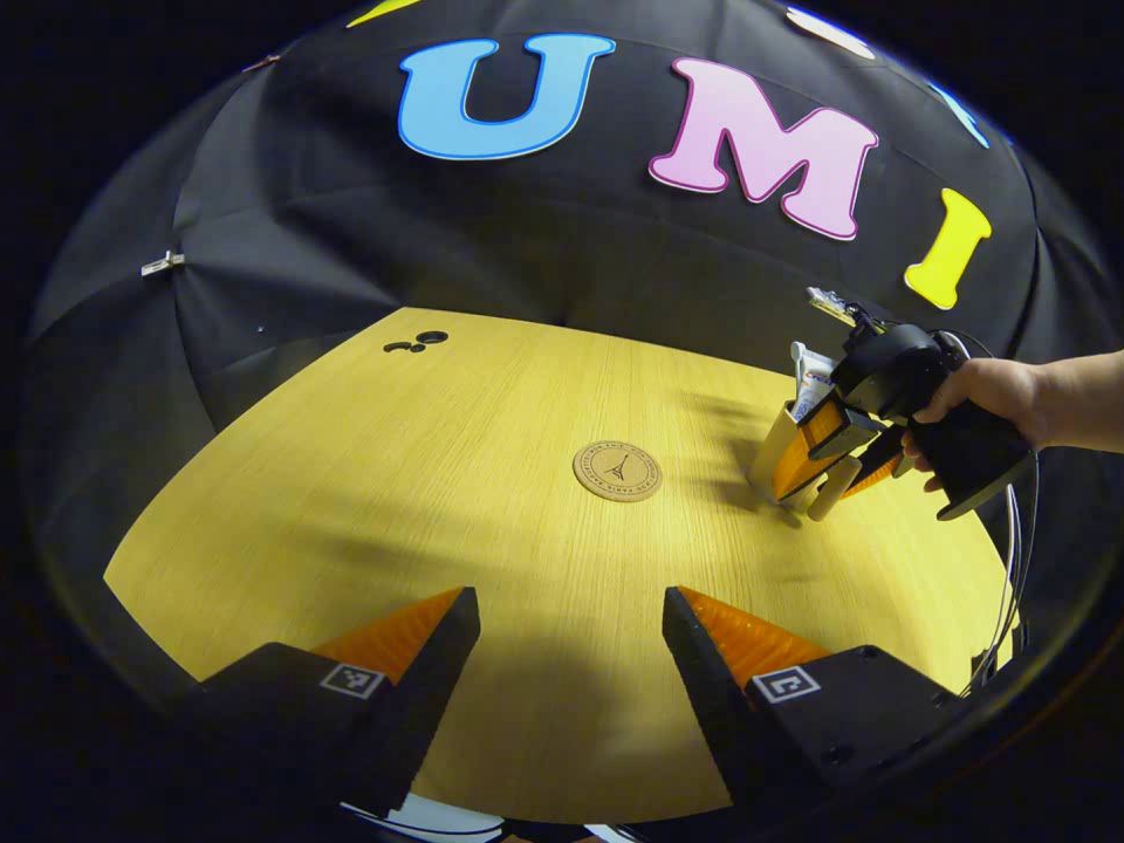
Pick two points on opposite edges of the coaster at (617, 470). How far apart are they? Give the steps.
Real size: about 9.2 cm
Opposite edges: (573, 460), (660, 482)
Apparent size = sqrt((660 - 573)^2 + (482 - 460)^2) = 90 px
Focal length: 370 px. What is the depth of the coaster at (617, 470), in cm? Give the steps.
Depth = focal length * real size / apparent size = 370 * 9.2 / 90 = 37.8 cm
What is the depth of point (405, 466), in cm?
33.1
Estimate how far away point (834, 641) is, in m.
0.218
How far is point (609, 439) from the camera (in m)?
0.418
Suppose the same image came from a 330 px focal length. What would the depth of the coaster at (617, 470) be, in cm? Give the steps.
Depth = focal length * real size / apparent size = 330 * 9.2 / 90 = 33.7 cm
